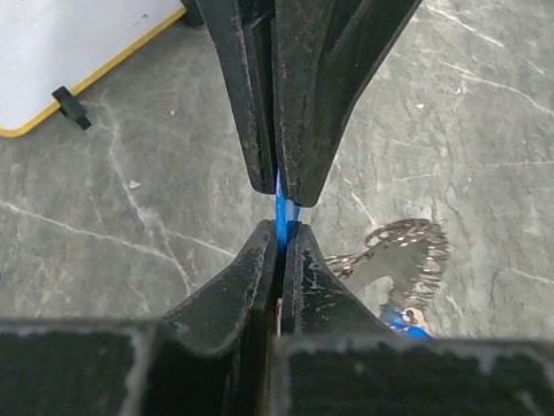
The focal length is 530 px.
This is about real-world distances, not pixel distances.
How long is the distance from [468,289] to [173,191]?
0.801 ft

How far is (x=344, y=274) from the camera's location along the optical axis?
1.264 feet

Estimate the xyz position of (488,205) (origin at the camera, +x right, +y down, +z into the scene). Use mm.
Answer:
(160, -1, 387)

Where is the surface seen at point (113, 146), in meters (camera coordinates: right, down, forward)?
(-0.146, -0.055, 0.476)

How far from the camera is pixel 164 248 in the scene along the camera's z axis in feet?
1.383

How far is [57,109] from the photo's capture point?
477mm

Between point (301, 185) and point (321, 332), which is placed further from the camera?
point (301, 185)

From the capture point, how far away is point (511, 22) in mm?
457

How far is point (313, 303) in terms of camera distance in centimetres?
9.0

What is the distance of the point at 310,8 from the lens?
0.092m

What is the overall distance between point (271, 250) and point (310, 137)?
1.10 inches

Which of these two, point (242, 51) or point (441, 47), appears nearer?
point (242, 51)

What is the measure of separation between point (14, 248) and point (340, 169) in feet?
0.906

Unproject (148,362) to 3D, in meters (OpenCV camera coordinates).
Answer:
(-0.010, 0.012, 0.042)

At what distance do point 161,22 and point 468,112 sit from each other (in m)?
0.296

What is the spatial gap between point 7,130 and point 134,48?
13.2 centimetres

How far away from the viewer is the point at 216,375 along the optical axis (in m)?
0.056

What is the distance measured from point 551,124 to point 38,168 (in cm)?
44.2

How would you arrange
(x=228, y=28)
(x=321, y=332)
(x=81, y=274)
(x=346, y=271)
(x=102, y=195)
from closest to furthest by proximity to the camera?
(x=321, y=332) → (x=228, y=28) → (x=346, y=271) → (x=81, y=274) → (x=102, y=195)

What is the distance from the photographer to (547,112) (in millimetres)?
411

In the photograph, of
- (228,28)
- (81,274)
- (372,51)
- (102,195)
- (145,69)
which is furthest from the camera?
(145,69)

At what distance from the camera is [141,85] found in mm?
503

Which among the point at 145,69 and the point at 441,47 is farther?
the point at 145,69
